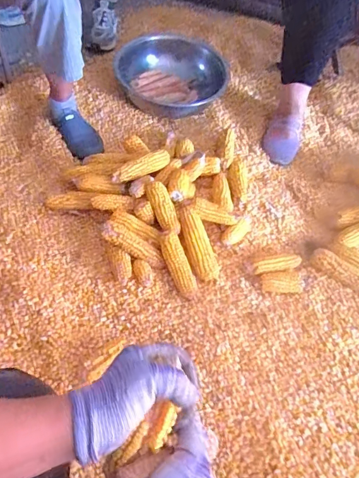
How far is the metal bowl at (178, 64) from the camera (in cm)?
138.3
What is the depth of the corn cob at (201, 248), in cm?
92.8
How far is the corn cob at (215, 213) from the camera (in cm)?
95.2
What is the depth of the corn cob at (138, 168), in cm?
103.0
